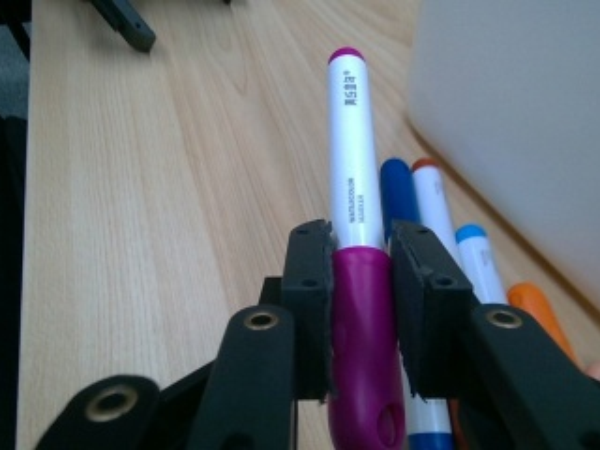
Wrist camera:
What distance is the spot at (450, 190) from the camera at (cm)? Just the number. 20.9
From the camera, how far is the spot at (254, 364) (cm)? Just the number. 6.1
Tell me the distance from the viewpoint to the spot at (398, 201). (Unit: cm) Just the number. 18.8
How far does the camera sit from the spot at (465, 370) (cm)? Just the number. 7.2
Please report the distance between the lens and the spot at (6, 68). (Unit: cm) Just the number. 136.1
